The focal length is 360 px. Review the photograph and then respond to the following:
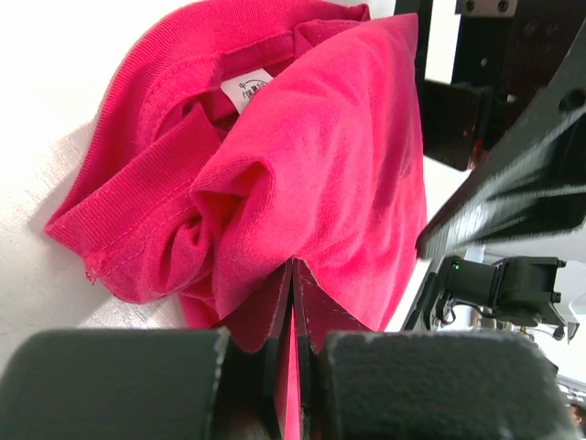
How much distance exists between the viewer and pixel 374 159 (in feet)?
0.52

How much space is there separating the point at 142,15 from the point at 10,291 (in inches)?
3.59

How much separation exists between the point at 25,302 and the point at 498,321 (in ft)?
1.78

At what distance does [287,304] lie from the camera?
99 millimetres

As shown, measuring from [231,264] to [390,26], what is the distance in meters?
0.13

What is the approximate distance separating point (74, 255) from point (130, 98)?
0.169 ft

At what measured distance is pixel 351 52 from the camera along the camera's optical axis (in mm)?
134

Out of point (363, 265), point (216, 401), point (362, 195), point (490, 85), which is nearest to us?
point (216, 401)

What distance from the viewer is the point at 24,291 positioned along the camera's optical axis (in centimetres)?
10.0

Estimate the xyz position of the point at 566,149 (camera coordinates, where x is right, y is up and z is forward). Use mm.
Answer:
(119, 33, 156)

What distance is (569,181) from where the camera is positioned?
157mm

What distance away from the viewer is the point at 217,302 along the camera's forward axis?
119 mm

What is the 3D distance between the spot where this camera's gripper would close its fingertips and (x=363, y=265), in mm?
39

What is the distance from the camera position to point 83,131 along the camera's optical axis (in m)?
0.10

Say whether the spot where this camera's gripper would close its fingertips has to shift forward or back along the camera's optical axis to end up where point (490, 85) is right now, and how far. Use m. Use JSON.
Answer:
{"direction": "forward", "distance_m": 0.047}

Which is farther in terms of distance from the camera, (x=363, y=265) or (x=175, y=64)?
(x=363, y=265)

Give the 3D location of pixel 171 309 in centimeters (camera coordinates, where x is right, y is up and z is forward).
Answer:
(-4.9, -3.3, 14.3)

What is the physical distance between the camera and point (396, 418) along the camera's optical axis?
0.03 meters

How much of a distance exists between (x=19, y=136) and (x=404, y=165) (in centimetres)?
15.6

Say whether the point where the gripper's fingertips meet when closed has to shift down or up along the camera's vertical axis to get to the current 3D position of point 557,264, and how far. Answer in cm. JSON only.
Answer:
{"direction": "down", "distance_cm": 3.2}

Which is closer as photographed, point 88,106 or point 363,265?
point 88,106

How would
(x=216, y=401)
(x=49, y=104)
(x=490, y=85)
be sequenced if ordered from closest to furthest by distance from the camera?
(x=216, y=401), (x=49, y=104), (x=490, y=85)

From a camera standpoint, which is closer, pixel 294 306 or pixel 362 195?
pixel 294 306

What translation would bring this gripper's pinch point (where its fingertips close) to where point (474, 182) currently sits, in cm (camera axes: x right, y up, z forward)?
(7.7, 3.5, 0.1)

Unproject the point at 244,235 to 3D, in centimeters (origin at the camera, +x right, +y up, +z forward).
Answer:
(-1.5, -0.3, 10.5)

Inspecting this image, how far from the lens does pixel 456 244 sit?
0.16 m

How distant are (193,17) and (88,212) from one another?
0.08 meters
